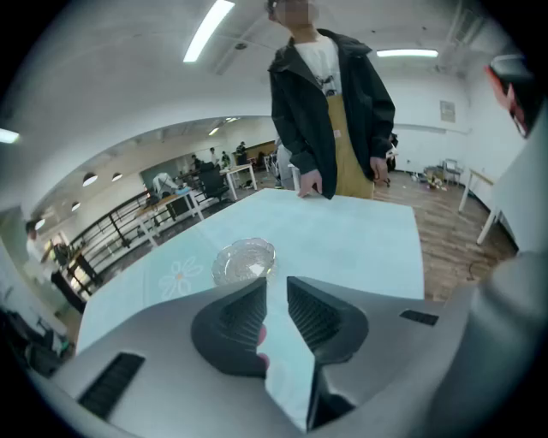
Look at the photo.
Which lies at a shorter distance from the camera: pixel x=228, y=169 or pixel x=378, y=211?
pixel x=378, y=211
So how far is pixel x=234, y=135 from the spot seen at x=306, y=107?
514.6 cm
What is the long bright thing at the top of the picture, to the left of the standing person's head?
It is a ceiling light.
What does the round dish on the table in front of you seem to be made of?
Clear glass or plastic
What distance separates pixel x=288, y=143 from the camera?
50.3 cm
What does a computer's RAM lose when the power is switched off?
The data stored in it
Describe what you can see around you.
Your gripper is held over a pale blue table with a clear, scalloped dish on it, and a person in a dark jacket and tan overalls stands on the far side. Behind them is a large, bright room with white walls, ceiling lights and a wood-look floor. Other people, desks and chairs can be seen in the background.
Range to pixel x=197, y=291?
25.0 cm
